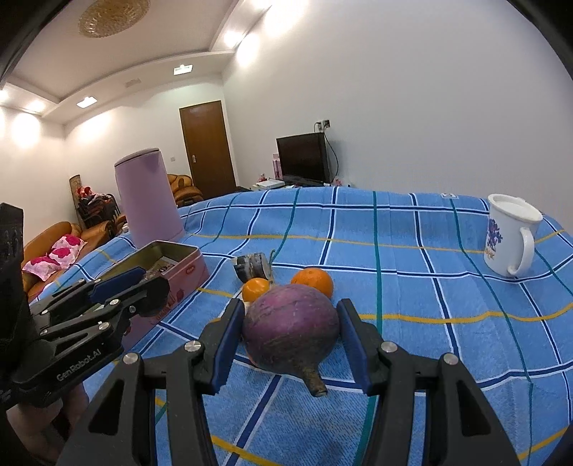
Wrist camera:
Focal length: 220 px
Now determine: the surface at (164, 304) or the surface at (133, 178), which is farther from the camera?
surface at (133, 178)

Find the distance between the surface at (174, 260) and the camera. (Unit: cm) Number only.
36.5

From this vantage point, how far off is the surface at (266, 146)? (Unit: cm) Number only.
278.3

